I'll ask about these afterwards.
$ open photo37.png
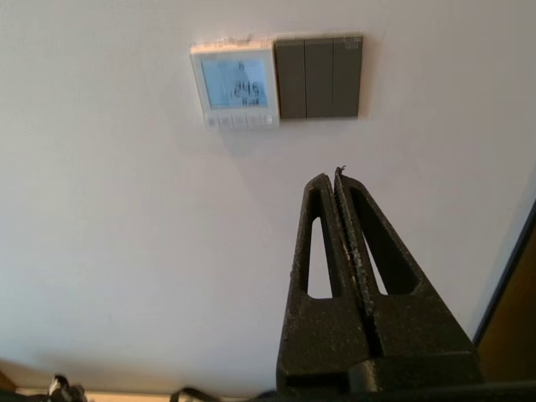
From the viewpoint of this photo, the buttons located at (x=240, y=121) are 401 millimeters away.
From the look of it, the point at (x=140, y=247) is 535 millimeters from the camera.
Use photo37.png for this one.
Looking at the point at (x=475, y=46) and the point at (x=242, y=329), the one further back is the point at (x=242, y=329).
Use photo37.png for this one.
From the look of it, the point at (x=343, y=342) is 71 millimeters from the camera.
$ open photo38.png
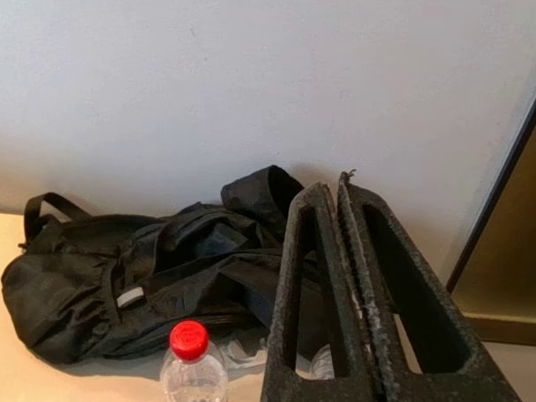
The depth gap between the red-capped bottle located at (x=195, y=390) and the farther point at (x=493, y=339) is 503 millimeters.
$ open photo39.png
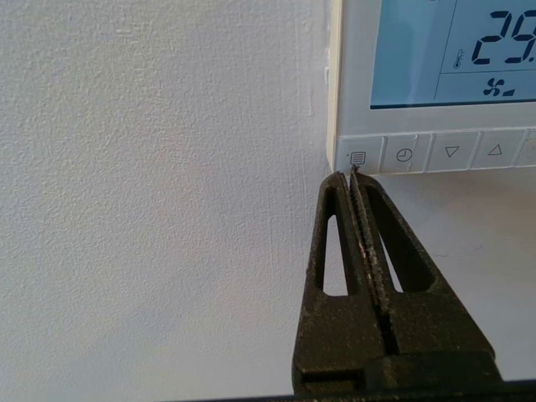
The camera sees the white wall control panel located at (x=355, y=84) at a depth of 104 millimeters.
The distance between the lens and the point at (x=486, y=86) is 105 millimeters.
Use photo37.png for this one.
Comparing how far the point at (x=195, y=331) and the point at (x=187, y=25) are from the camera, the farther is the point at (x=195, y=331).
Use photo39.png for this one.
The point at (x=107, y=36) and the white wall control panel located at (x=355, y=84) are 75 millimeters apart.
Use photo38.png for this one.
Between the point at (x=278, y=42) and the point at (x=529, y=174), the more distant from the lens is the point at (x=529, y=174).
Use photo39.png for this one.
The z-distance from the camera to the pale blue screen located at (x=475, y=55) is 99 millimeters.
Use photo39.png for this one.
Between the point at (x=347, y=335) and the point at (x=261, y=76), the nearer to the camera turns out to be the point at (x=347, y=335).
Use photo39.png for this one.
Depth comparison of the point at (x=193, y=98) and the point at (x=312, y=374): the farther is the point at (x=193, y=98).
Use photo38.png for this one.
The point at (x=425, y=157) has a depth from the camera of 699 millimeters.
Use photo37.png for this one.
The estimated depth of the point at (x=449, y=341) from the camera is 69 millimeters.
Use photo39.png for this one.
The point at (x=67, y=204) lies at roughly 147 millimeters from the camera.
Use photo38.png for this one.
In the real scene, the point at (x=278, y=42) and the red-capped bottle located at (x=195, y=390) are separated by 357 millimeters, point to point.
